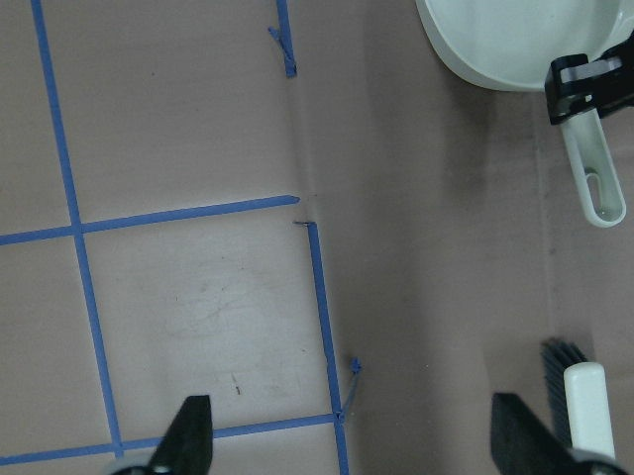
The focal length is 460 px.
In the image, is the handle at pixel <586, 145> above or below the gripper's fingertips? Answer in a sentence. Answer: In the image, the handle at pixel <586, 145> is above the gripper's fingertips.
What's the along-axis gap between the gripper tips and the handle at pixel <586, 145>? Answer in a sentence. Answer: Moving straight along its axis, the tool tip reaches the level of the handle at pixel <586, 145> after 25.2cm.
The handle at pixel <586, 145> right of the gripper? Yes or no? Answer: Yes.
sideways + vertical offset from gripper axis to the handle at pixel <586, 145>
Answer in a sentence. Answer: To line the gripper up with the handle at pixel <586, 145> in its own frame, it should move 21.7cm to the right and 11.1cm up.
